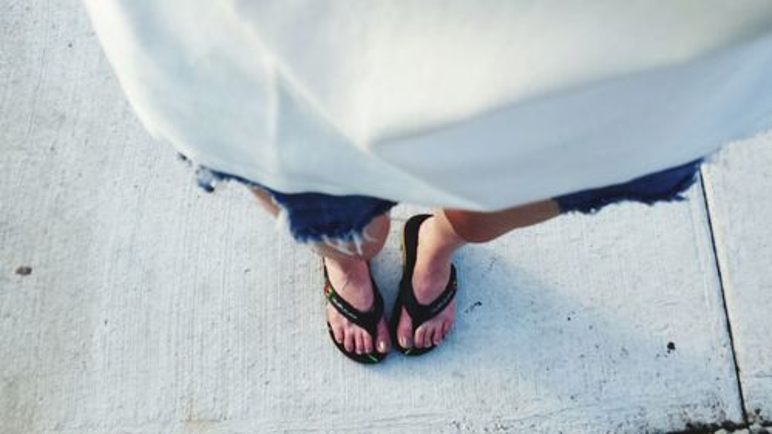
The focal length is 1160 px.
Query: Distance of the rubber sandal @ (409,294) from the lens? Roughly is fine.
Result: 2.0 m
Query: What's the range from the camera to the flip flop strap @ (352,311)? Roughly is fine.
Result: 1.9 m
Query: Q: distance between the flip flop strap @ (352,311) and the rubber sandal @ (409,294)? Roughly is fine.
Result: 0.1 m
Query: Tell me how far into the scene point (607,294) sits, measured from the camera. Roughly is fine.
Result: 2.0 m
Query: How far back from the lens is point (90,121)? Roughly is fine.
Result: 2.1 m
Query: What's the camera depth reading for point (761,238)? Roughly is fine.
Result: 2.0 m
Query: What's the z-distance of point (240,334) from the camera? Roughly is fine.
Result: 2.0 m
